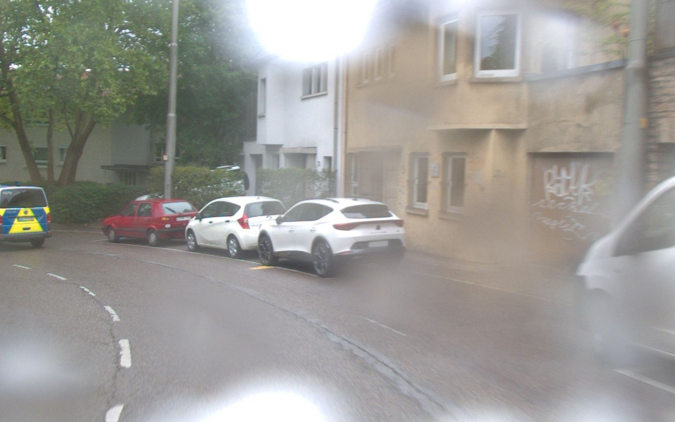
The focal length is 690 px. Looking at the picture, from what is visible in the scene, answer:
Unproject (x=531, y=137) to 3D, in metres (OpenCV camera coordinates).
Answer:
(4.00, -1.44, 14.32)

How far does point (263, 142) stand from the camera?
1118 inches

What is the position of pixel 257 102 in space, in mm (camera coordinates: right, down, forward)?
(-3655, -4699, 31656)

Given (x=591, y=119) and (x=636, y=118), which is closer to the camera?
(x=636, y=118)

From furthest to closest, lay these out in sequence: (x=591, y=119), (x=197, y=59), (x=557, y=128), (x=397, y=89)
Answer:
1. (x=197, y=59)
2. (x=397, y=89)
3. (x=557, y=128)
4. (x=591, y=119)

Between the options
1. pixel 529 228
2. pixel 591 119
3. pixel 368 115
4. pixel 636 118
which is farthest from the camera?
pixel 368 115

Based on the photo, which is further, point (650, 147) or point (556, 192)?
point (556, 192)

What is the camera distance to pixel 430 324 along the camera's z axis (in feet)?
28.9

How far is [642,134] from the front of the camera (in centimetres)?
1116

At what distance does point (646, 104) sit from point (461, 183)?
750 cm

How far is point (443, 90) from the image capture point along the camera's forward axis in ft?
50.8

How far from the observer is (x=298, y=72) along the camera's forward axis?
25.8m

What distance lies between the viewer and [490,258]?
48.4ft

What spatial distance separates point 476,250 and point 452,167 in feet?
7.36

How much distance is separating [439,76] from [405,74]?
96.6 inches

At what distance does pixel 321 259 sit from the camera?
14246mm

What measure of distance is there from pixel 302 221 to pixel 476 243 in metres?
3.85

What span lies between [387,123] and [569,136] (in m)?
6.81

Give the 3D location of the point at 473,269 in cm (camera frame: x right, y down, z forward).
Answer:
(273, 113, 1397)

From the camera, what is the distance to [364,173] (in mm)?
20036

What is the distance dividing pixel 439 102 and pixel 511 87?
1.85m

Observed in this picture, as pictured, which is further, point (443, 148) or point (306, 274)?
point (443, 148)

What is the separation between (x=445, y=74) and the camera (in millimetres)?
15856
